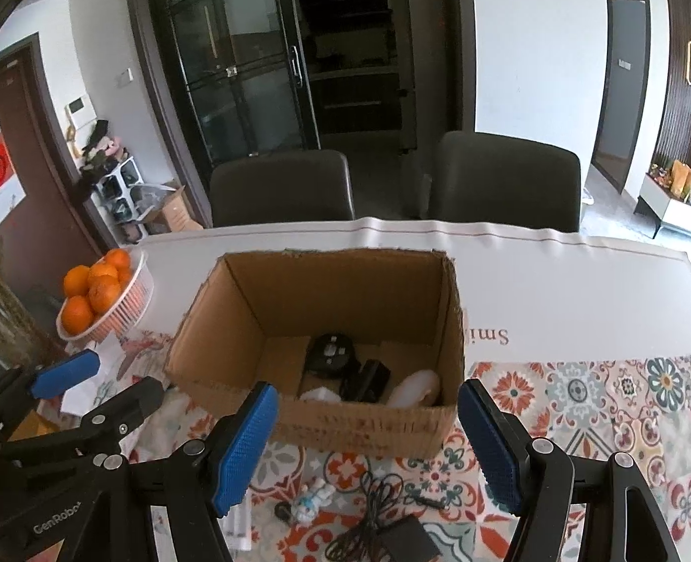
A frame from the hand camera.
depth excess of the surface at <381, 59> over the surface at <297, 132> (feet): 3.8
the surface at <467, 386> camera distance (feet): 0.3
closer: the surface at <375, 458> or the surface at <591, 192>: surface at <375, 458>
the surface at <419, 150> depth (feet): 4.9
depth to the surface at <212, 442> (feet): 0.2
